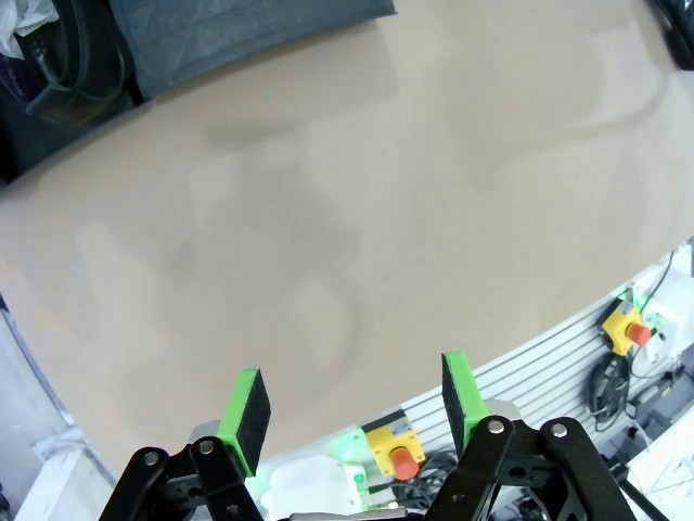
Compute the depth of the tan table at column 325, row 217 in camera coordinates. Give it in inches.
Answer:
14.6
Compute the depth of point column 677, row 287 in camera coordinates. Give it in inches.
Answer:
24.2
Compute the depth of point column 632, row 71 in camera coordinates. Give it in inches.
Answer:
15.7
